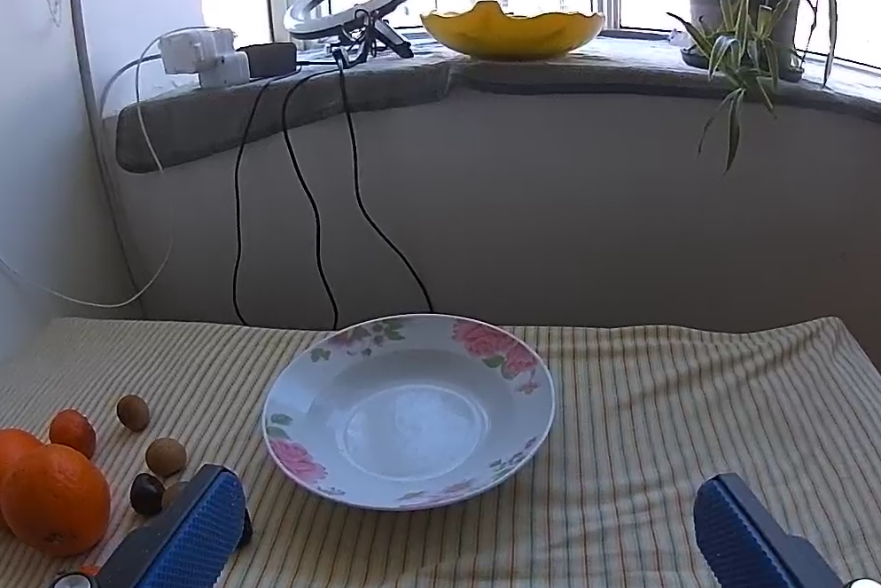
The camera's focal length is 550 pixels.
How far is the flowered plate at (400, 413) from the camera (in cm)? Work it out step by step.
Real size ≈ 17.9 cm
Opposite edges: (262, 423), (554, 401)
Apparent size = √((554 − 262)² + (423 − 401)²) = 293 px
Distance = focal length × real size / apparent size = 550 × 17.9 / 293 = 33.6 cm
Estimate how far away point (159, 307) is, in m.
0.66
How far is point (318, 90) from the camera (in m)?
0.51
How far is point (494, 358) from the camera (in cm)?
37.4
